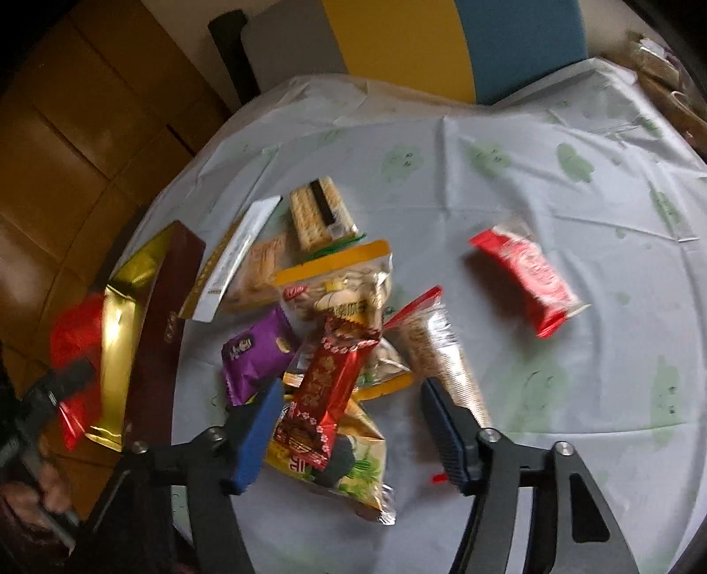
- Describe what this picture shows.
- A black gripper reaches over a table with a pale, green-patterned cover, where a pile of wrapped snacks lies near an open box with a shiny gold inside.
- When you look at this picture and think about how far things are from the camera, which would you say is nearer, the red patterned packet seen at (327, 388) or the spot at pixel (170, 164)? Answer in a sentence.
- Comparing the red patterned packet seen at (327, 388) with the spot at pixel (170, 164), the nearer to the camera is the red patterned packet seen at (327, 388).
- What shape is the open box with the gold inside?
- Long and rectangular
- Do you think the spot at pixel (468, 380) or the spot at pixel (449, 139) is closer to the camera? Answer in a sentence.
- Between the spot at pixel (468, 380) and the spot at pixel (449, 139), the lens is nearest to the spot at pixel (468, 380).
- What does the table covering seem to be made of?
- It looks like a thin plastic sheet or fabric.
